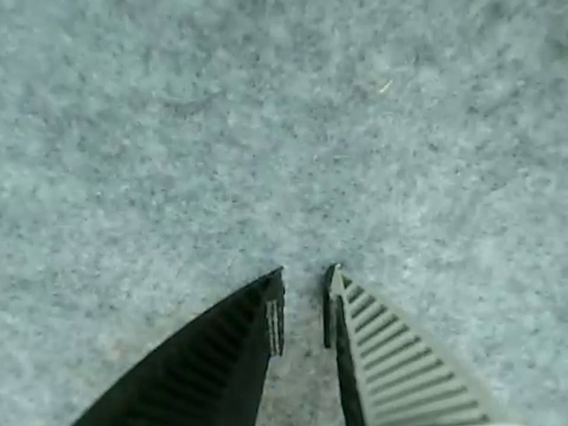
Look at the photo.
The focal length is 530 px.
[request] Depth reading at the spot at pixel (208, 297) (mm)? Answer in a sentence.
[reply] The range from the camera to the spot at pixel (208, 297) is 122 millimeters.
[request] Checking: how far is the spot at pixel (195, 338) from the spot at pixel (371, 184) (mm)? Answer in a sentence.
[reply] The spot at pixel (195, 338) and the spot at pixel (371, 184) sit about 47 millimeters from each other.
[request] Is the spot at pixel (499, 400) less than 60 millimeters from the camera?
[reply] no
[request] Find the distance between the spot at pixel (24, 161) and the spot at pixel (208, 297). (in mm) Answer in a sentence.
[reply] The vector from the spot at pixel (24, 161) to the spot at pixel (208, 297) has a length of 48 millimeters.
